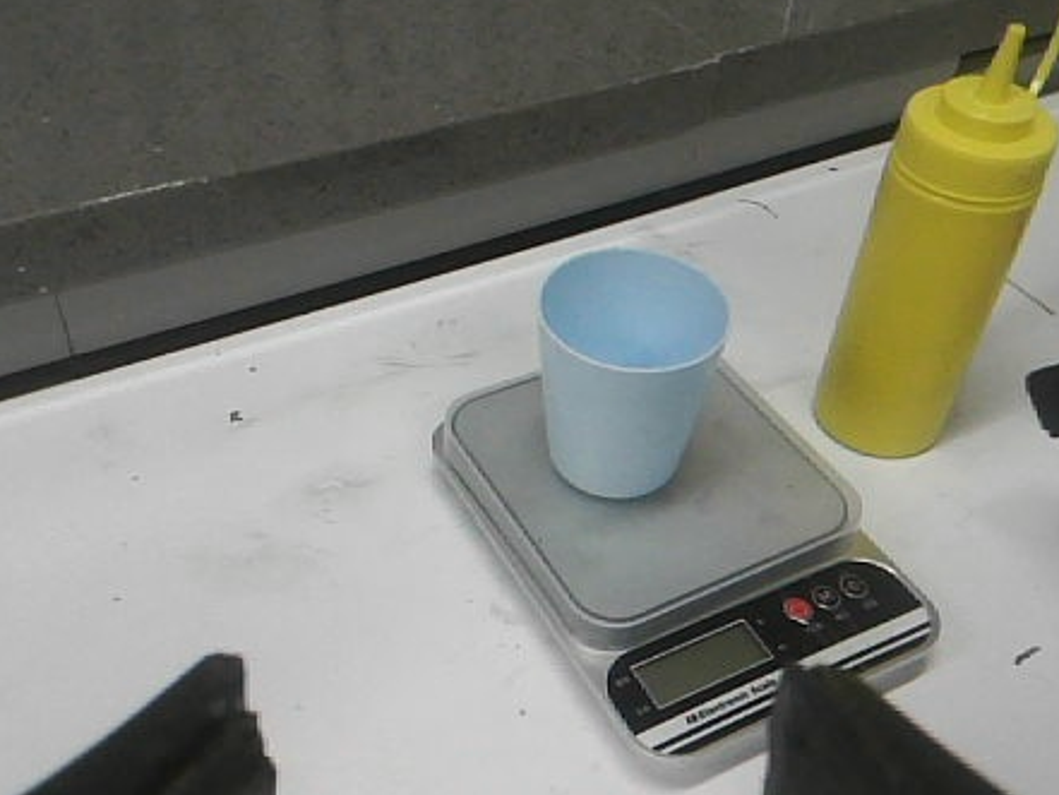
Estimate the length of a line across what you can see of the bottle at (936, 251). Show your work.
Real span ≈ 20.0 cm
Opposite edges: (866, 453), (1016, 24)
Span in pixels = sqrt((1016 - 866)^2 + (453 - 24)^2) = 454 px
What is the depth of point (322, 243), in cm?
61.4
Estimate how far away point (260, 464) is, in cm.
55.1
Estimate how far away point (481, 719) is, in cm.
45.8
